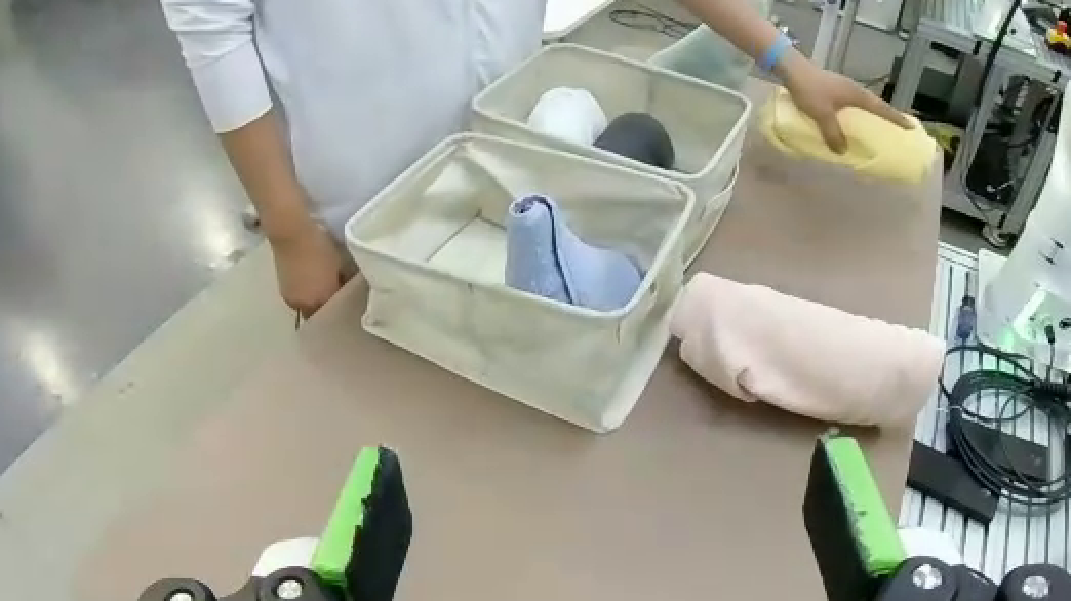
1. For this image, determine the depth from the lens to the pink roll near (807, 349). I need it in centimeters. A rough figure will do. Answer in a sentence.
From the lens, the pink roll near (807, 349) is about 64 centimeters away.
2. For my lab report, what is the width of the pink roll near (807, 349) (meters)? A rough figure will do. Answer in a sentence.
The span of the pink roll near (807, 349) from edge to edge is 0.10 meters.
